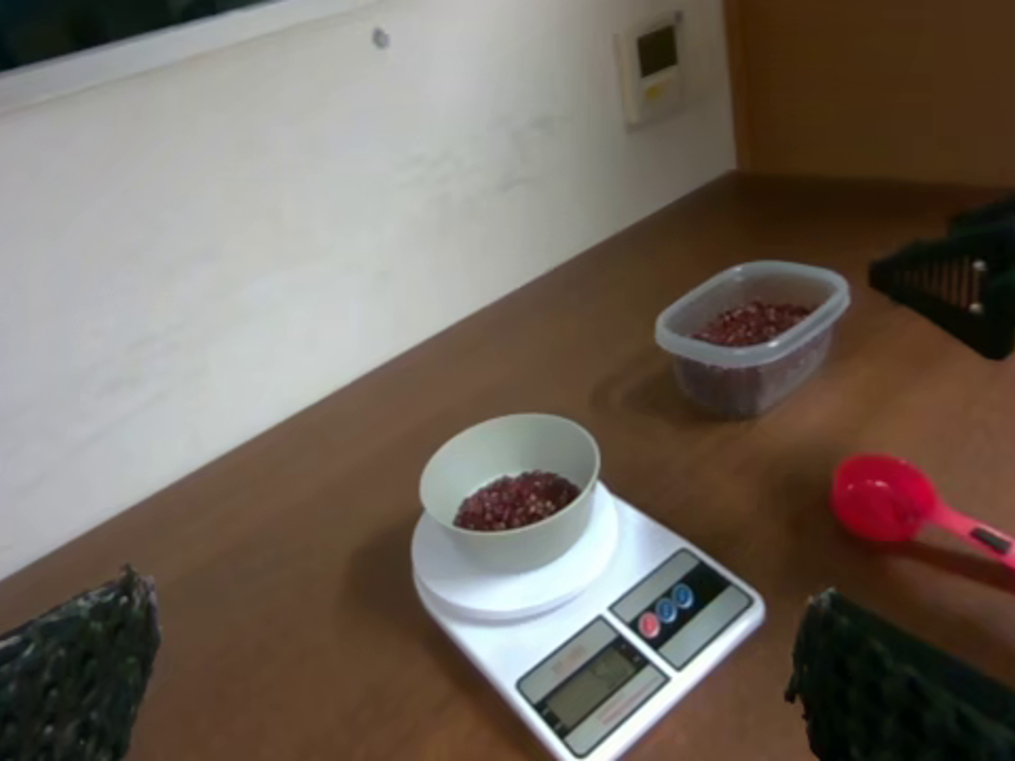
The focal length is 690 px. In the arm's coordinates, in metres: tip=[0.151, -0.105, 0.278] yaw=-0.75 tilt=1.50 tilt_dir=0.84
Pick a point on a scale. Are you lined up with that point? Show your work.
Scale: at (597, 633)
Spot straight below the gripper: below the image
Offset right in the image ≈ 0.001 m
Offset up in the image ≈ 0.212 m
Image right, in the arm's axes = (cos(yaw), sin(yaw)) = (cos(-0.75), sin(-0.75)) = (0.732, -0.682)
Image up, in the arm's axes = (-sin(yaw), cos(yaw)) = (0.682, 0.732)
Move = offset right × image right + offset up × image up = 0.001 × (0.732, -0.682) + 0.212 × (0.682, 0.732) = (0.145, 0.155) m
Goal = tip + move = (0.151, -0.105) + (0.145, 0.155) = (0.296, 0.050) m
Distance to move = √(0.145² + 0.155²) = 0.212 m
Lined up (within 0.02 m)? 0.212 ≥ 0.02, so no
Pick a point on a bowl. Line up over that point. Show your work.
Bowl: at (512, 444)
Spot straight below the gripper: below the image
Offset right in the image ≈ -0.035 m
Offset up in the image ≈ 0.347 m
Image right, in the arm's axes = (cos(yaw), sin(yaw)) = (cos(-0.75), sin(-0.75)) = (0.732, -0.682)
Image up, in the arm's axes = (-sin(yaw), cos(yaw)) = (0.682, 0.732)
Move = offset right × image right + offset up × image up = -0.035 × (0.732, -0.682) + 0.347 × (0.682, 0.732) = (0.211, 0.278) m
Goal = tip + move = (0.151, -0.105) + (0.211, 0.278) = (0.362, 0.173) m
Distance to move = √(0.211² + 0.278²) = 0.349 m
Lined up to begin with (within 0.02 m)? 0.349 ≥ 0.02, so no
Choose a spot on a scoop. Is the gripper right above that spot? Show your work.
Scoop: at (889, 499)
Spot straight below the gripper: below the image
Offset right in the image ≈ 0.199 m
Offset up in the image ≈ 0.275 m
Image right, in the arm's axes = (cos(yaw), sin(yaw)) = (cos(-0.75), sin(-0.75)) = (0.732, -0.682)
Image up, in the arm's axes = (-sin(yaw), cos(yaw)) = (0.682, 0.732)
Move = offset right × image right + offset up × image up = 0.199 × (0.732, -0.682) + 0.275 × (0.682, 0.732) = (0.333, 0.066) m
Goal = tip + move = (0.151, -0.105) + (0.333, 0.066) = (0.484, -0.039) m
Distance to move = √(0.333² + 0.066²) = 0.339 m
Lined up (within 0.02 m)? 0.339 ≥ 0.02, so no
